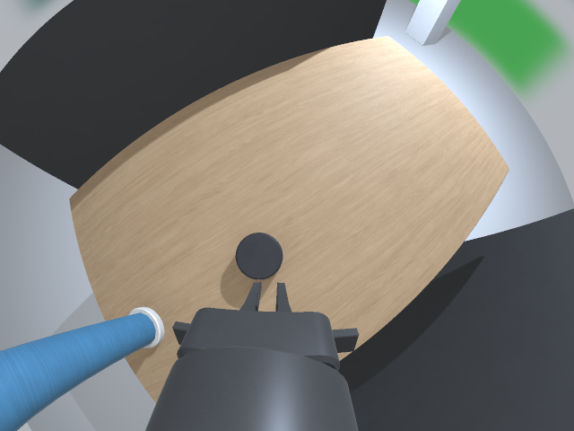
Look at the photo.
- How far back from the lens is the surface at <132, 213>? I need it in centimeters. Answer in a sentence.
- The surface at <132, 213> appears at a camera distance of 43.1 cm.
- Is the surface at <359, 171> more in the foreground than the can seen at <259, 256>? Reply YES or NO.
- NO
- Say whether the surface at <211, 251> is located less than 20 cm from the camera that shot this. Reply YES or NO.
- NO
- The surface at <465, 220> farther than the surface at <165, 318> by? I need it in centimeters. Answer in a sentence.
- How much farther the surface at <465, 220> is than the surface at <165, 318> from the camera: 7.4 cm.
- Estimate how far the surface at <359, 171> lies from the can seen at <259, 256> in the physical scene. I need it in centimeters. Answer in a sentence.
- The estimated distance from the surface at <359, 171> to the can seen at <259, 256> is 28.0 cm.
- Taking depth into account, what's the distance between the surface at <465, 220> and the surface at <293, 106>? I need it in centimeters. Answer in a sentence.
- In the real scene, the surface at <465, 220> and the surface at <293, 106> are separated by 53.2 cm, point to point.
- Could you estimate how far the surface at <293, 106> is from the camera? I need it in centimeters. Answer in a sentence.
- Measured from the camera, the surface at <293, 106> is 51.1 cm away.
